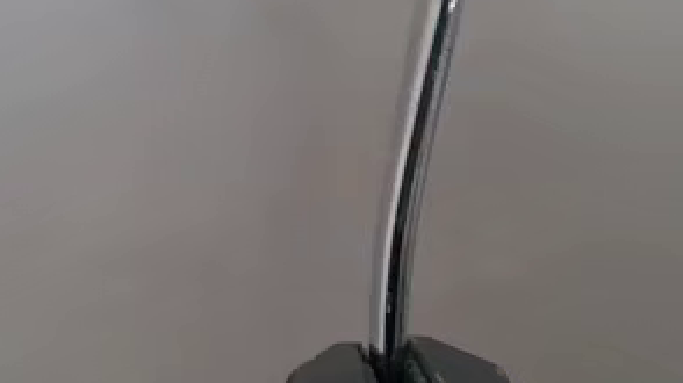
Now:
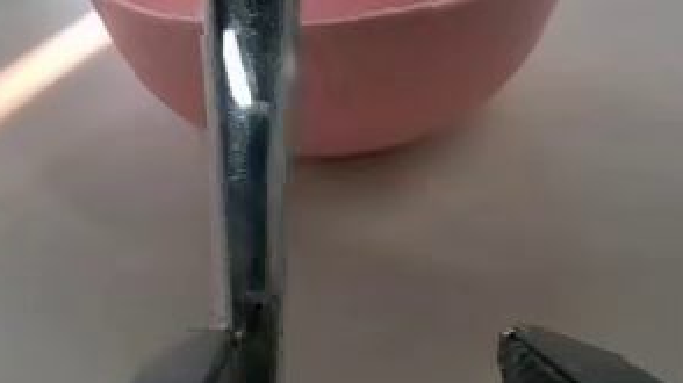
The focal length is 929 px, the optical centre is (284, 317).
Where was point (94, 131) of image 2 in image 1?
out of view
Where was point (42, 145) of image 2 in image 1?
out of view
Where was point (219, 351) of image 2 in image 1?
on the gripper
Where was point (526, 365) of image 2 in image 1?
on the gripper
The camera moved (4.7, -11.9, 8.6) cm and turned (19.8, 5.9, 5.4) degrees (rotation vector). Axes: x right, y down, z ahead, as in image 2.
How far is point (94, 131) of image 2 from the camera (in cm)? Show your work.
In image 1: out of view, so can't triangulate
Estimated depth ≈ 28.3 cm
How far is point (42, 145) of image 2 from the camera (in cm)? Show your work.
In image 1: out of view, so can't triangulate
Estimated depth ≈ 28.0 cm
